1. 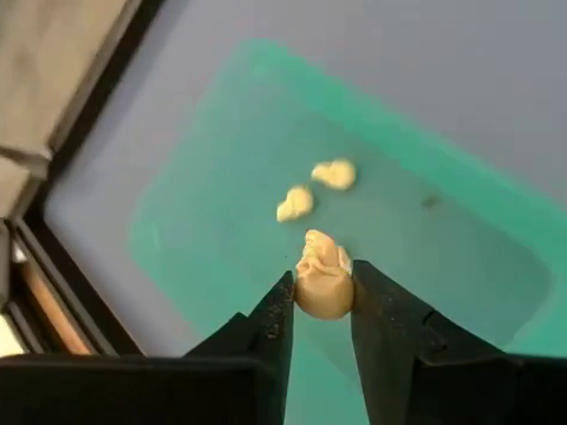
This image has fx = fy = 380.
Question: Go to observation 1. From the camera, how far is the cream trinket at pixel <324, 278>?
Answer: Around 3.8 inches

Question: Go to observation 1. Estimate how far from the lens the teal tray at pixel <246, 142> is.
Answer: Around 9.9 inches

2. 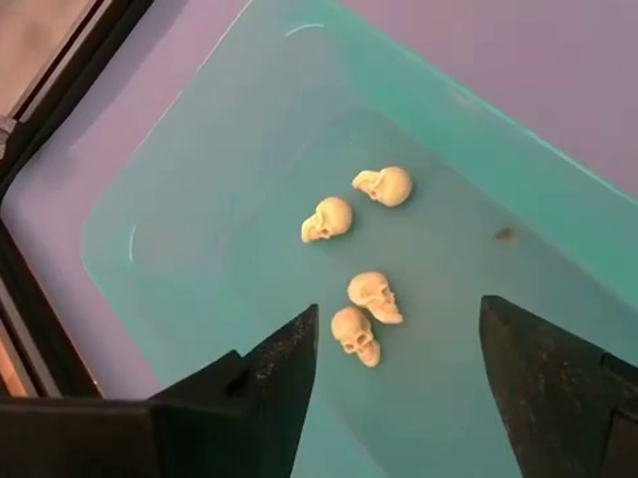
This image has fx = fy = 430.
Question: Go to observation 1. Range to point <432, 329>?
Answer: Around 2.7 inches

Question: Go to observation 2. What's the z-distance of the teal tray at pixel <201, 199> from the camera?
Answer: Around 9.0 inches

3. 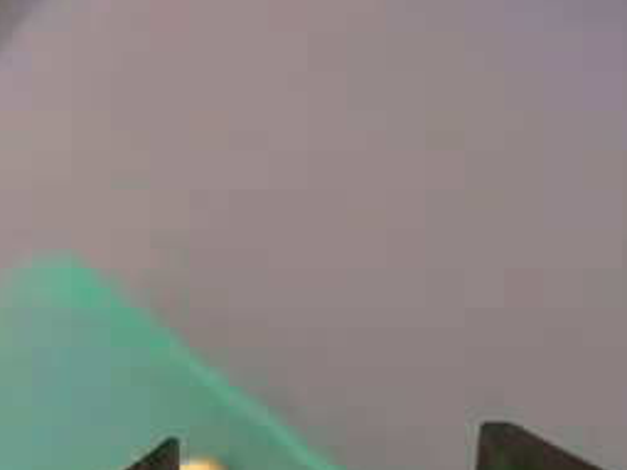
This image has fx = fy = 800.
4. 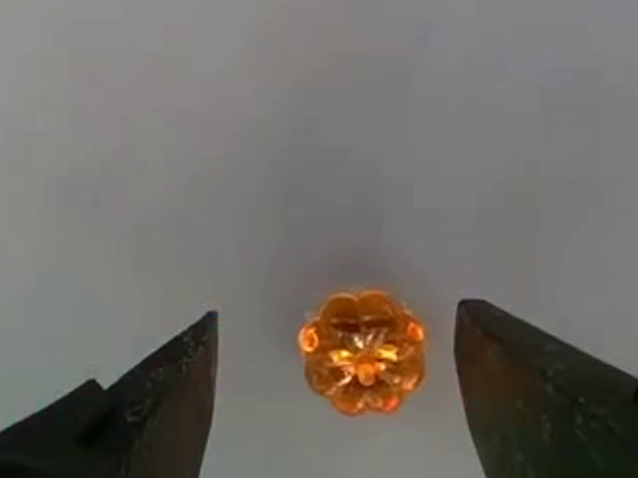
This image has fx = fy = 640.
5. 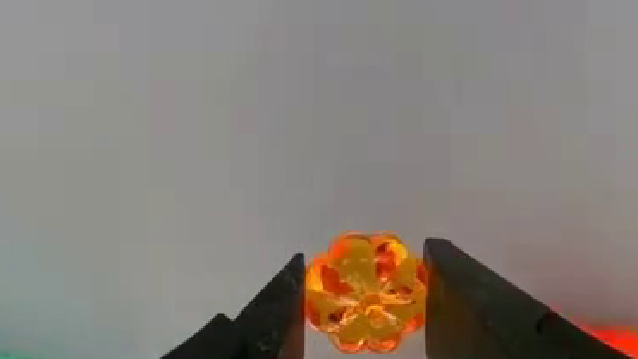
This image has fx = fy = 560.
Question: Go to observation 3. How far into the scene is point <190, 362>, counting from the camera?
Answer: Around 10.2 inches

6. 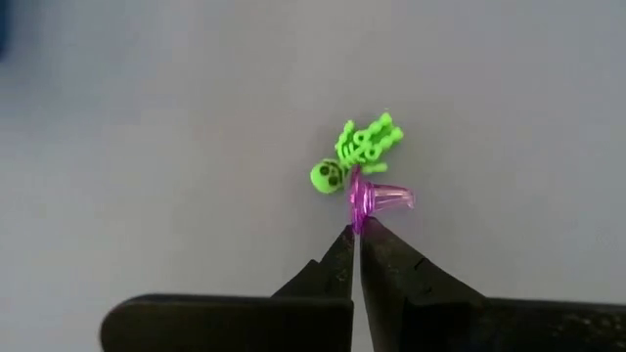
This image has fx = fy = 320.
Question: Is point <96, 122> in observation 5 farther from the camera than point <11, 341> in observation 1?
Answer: No

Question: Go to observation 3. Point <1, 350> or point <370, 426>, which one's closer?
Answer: Point <370, 426>

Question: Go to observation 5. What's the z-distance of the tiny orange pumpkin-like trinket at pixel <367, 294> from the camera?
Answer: Around 3.7 inches

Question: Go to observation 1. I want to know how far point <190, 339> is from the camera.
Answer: Around 10.0 inches

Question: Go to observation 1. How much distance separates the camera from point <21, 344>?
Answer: Around 11.9 inches

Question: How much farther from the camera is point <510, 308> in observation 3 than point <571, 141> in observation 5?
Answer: 2.7 inches

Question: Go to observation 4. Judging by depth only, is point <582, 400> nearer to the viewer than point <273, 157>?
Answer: Yes

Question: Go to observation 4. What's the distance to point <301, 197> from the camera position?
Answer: Around 4.8 inches

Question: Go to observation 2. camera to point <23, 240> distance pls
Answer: Around 11.4 inches

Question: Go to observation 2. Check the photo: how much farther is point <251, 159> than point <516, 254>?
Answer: Around 2.4 inches

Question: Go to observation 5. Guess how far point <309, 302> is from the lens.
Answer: Around 3.6 inches

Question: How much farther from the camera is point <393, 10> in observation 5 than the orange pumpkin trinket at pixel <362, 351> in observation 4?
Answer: 1.6 inches

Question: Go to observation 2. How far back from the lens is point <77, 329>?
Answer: Around 10.0 inches

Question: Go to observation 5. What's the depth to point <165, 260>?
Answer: Around 7.3 inches

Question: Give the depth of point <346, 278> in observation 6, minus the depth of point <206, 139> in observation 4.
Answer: -2.1 inches

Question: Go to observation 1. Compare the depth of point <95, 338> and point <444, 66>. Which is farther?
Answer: Point <95, 338>

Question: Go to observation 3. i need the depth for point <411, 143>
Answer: Around 10.7 inches

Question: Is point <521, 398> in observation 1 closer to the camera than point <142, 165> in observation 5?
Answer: Yes

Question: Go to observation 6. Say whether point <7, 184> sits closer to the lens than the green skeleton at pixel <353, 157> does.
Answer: No

